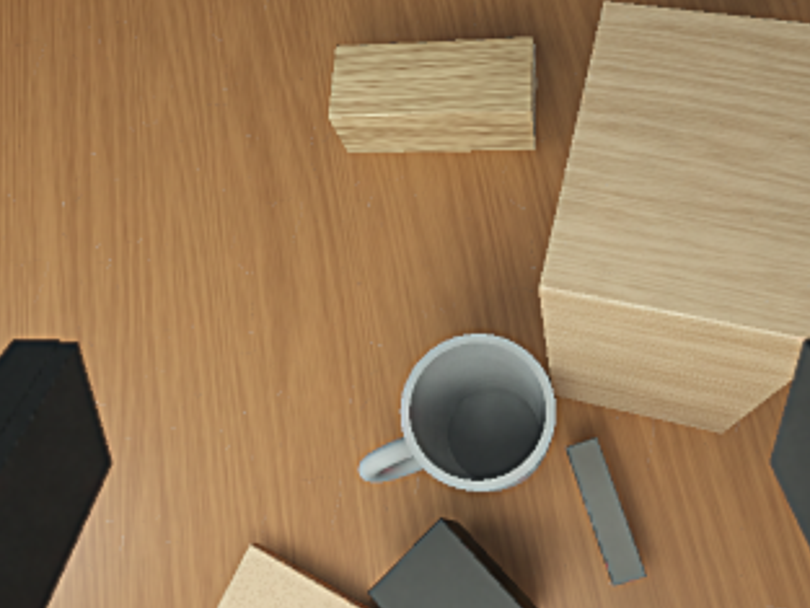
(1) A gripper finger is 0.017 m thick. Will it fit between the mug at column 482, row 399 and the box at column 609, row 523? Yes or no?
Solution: no
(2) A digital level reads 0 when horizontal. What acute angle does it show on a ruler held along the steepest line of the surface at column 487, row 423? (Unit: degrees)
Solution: 0°
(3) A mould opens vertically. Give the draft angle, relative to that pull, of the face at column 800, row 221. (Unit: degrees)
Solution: 90°
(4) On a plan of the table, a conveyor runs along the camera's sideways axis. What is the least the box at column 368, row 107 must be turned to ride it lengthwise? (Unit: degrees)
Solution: 4°
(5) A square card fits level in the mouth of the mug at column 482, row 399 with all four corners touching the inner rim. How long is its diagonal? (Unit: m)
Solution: 0.062 m
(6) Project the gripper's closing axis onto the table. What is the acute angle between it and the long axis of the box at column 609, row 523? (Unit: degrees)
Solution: 74°
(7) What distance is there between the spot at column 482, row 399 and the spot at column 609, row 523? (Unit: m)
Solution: 0.094 m
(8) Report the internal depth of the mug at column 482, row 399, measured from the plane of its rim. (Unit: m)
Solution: 0.086 m
